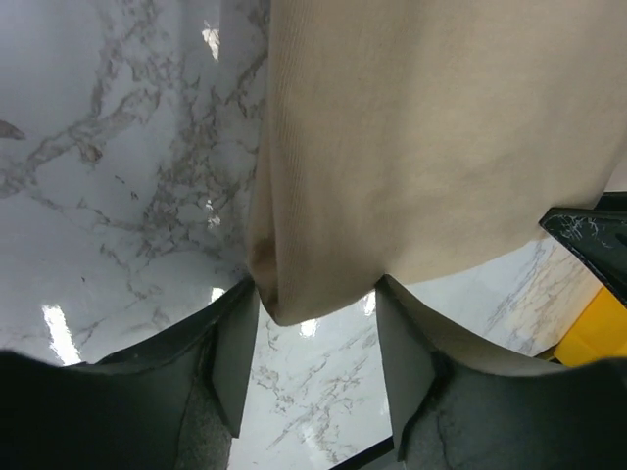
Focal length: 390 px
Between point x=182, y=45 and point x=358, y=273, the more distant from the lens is point x=358, y=273.
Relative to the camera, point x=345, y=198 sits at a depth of 5.1 in.
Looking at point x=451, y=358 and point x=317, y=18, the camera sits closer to point x=451, y=358.
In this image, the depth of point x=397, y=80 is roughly 4.6 in.
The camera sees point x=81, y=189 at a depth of 3.9 in.
